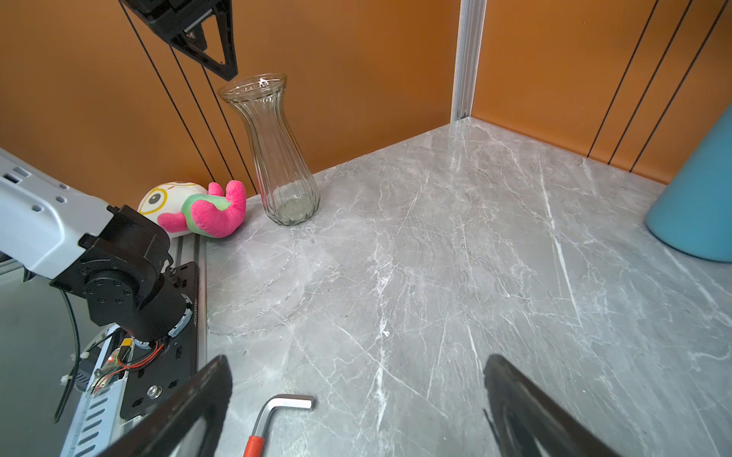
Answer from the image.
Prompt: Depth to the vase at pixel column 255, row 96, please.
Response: ~13.6 inches.

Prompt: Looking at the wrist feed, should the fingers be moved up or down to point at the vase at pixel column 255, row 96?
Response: Up.

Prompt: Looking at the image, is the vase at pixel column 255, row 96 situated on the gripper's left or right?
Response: Left.

